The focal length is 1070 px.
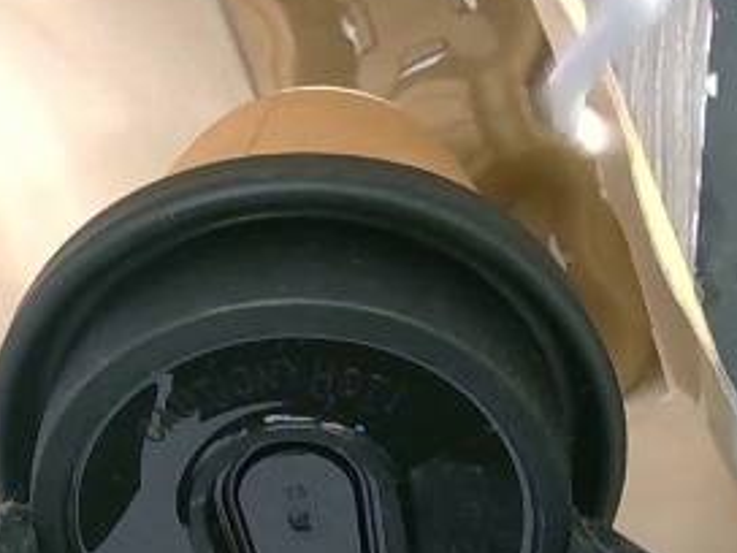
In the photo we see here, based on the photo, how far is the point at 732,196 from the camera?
1.298 feet

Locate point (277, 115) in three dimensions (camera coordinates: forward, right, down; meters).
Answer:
(0.187, -0.016, -0.027)

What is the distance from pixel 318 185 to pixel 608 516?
0.205 feet

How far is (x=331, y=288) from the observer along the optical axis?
0.405ft

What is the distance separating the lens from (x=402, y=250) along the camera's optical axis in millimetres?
133

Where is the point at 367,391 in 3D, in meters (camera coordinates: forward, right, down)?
(0.129, 0.000, 0.014)

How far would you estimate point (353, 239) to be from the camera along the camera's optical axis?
13.2 centimetres

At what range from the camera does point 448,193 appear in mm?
134

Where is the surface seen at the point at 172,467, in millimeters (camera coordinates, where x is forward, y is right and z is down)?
(131, -25, 24)

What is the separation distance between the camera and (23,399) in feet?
0.453

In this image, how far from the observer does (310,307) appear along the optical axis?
0.398 feet

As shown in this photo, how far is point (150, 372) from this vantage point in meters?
0.124

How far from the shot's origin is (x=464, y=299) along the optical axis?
0.430ft
